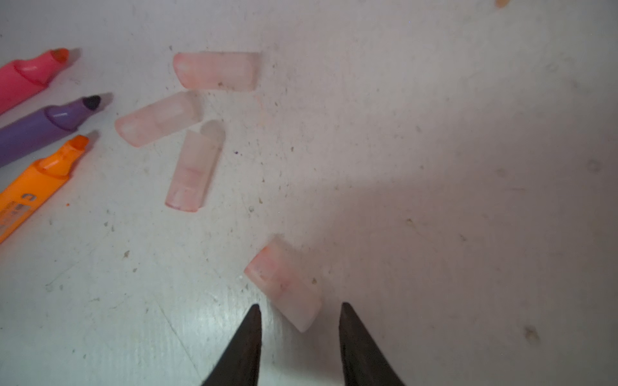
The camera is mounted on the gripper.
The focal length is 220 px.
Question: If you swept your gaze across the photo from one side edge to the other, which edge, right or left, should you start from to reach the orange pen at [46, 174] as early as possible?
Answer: left

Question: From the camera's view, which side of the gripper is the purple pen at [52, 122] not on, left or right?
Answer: right

